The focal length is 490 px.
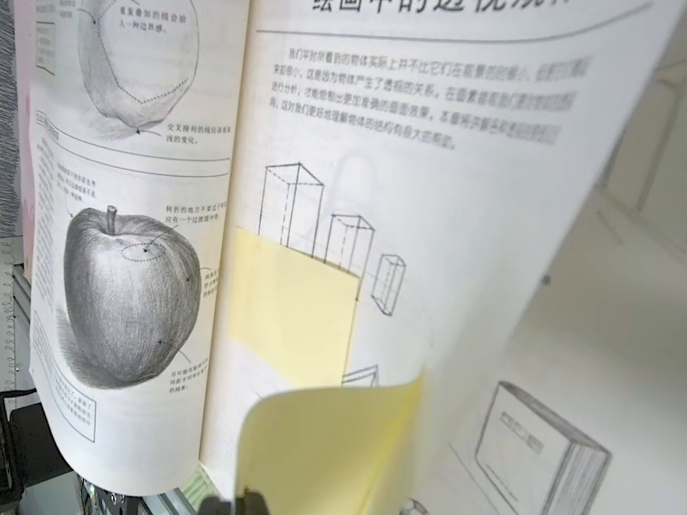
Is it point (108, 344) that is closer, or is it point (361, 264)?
point (361, 264)

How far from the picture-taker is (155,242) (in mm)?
199

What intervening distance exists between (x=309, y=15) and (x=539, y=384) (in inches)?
5.19

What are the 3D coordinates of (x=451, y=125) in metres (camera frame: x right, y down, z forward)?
(0.028, -0.034, 0.146)

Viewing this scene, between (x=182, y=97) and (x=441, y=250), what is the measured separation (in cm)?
11.2

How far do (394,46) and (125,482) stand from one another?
224 mm

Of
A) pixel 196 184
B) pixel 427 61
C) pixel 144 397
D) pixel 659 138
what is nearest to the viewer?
pixel 659 138

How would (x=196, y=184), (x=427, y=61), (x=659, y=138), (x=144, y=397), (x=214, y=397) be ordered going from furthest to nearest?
(x=214, y=397) > (x=144, y=397) > (x=196, y=184) > (x=427, y=61) > (x=659, y=138)

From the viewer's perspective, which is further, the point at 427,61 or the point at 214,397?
the point at 214,397

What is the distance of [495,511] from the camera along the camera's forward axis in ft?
0.55

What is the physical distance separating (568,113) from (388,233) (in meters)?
0.06

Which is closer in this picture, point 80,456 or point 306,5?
point 306,5

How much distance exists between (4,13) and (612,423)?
68.2 cm

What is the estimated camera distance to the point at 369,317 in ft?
0.57

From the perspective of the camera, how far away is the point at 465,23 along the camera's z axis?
0.14 metres

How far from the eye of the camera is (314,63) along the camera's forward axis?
0.578 ft

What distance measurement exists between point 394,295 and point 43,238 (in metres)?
0.17

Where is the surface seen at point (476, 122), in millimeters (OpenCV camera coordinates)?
(33, -34, 142)

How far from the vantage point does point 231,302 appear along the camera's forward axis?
0.23m

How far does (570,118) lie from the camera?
0.426 feet

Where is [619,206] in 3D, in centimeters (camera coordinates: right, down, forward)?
(6.1, -1.1, 13.2)

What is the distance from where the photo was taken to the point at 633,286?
13.6cm

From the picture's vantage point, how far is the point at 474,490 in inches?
6.72
